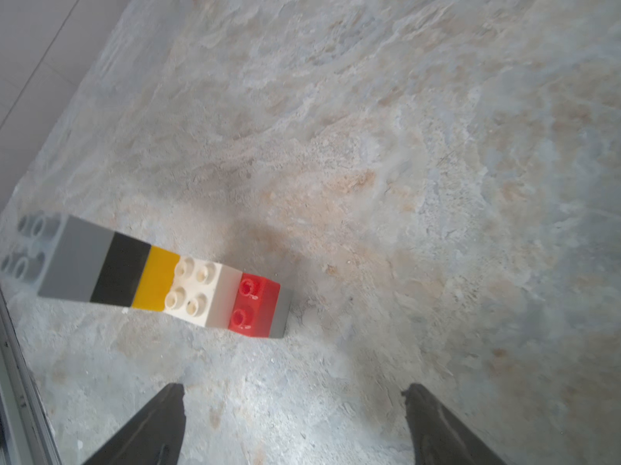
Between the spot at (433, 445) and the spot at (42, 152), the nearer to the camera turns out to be the spot at (433, 445).
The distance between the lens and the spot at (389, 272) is 16 cm.
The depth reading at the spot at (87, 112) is 42 cm.
